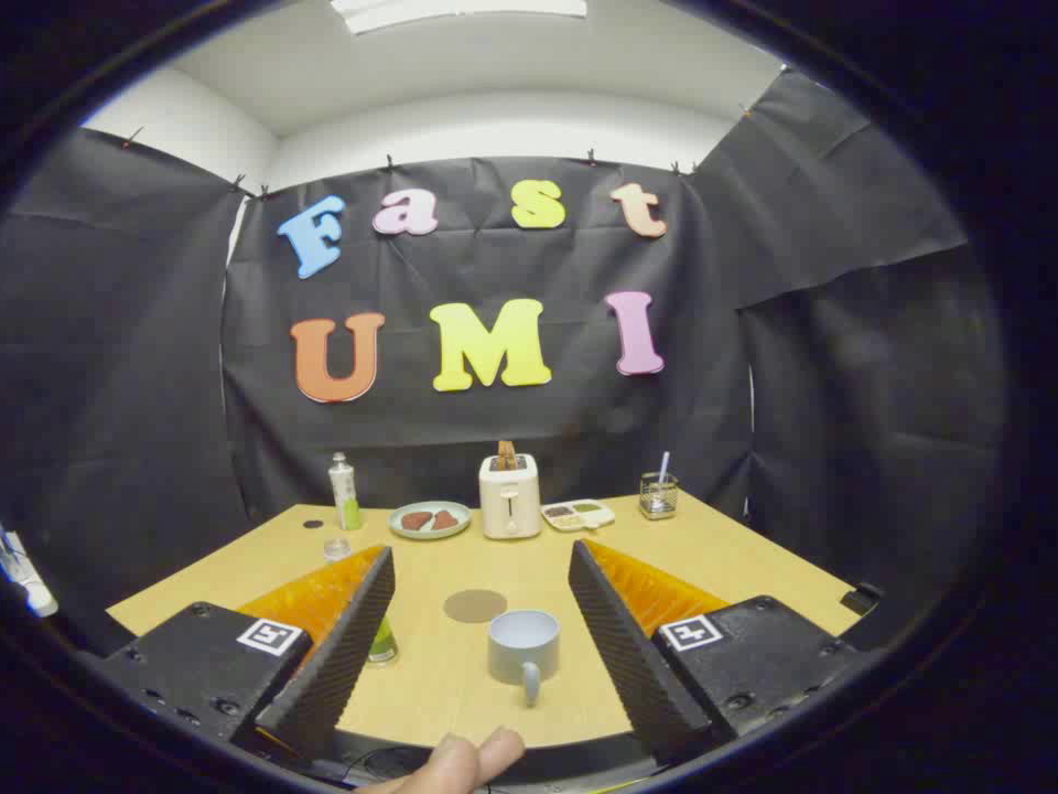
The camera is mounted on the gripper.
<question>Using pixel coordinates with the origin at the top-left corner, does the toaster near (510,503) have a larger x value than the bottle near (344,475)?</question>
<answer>yes</answer>
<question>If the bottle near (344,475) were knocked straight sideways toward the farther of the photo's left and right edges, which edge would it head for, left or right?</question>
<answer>right</answer>
